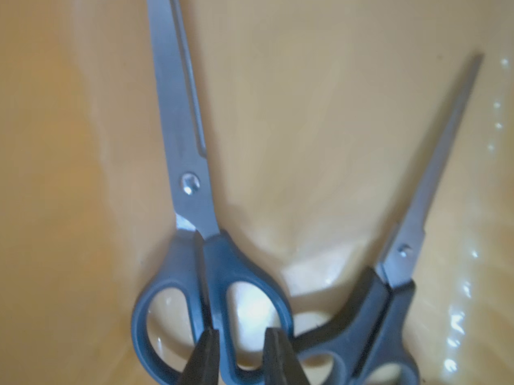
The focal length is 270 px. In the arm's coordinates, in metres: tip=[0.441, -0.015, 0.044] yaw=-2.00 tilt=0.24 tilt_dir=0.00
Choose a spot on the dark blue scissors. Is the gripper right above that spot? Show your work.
Dark blue scissors: at (205, 264)
Going straight down, the gripper lands at: (251, 289)
Error right in the image: about -0.019 m
Error up in the image: about 0.012 m
Image right, in the arm's axes = (cos(yaw), sin(yaw)) = (cos(-2.00), sin(-2.00)) = (-0.416, -0.909)
Image up, in the arm's axes = (-sin(yaw), cos(yaw)) = (0.909, -0.416)
Move = error right * image right + error up * image up = -0.019 * (-0.416, -0.909) + 0.012 * (0.909, -0.416) = (0.019, 0.012) m
Goal = tip + move = (0.441, -0.015) + (0.019, 0.012) = (0.460, -0.003) m
Distance to move = sqrt(0.019^2 + 0.012^2) = 0.022 m
Lined up (within 0.02 m)? 0.022 >= 0.02, so no
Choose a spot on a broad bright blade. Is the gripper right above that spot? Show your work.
Broad bright blade: at (178, 103)
Going straight down, the gripper lands at: (251, 289)
Error right in the image: about -0.026 m
Error up in the image: about 0.073 m
Image right, in the arm's axes = (cos(yaw), sin(yaw)) = (cos(-2.00), sin(-2.00)) = (-0.416, -0.909)
Image up, in the arm's axes = (-sin(yaw), cos(yaw)) = (0.909, -0.416)
Move = error right * image right + error up * image up = -0.026 * (-0.416, -0.909) + 0.073 * (0.909, -0.416) = (0.077, -0.007) m
Goal = tip + move = (0.441, -0.015) + (0.077, -0.007) = (0.518, -0.022) m
Distance to move = sqrt(0.077^2 + (-0.007)^2) = 0.077 m
Lined up (within 0.02 m)? 0.077 >= 0.02, so no
